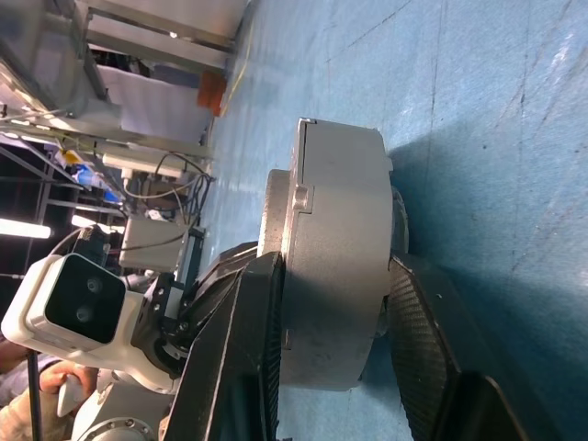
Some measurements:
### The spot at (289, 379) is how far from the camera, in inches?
It's 4.1in away.

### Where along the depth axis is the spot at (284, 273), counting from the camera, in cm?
I'd estimate 9.1cm.

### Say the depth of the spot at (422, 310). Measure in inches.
The camera is 2.7in from the spot at (422, 310).

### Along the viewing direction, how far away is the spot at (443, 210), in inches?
4.5in from the camera.

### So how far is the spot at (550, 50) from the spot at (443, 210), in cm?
Somewhere around 5.0cm.

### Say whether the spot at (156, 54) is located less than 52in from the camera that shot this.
yes

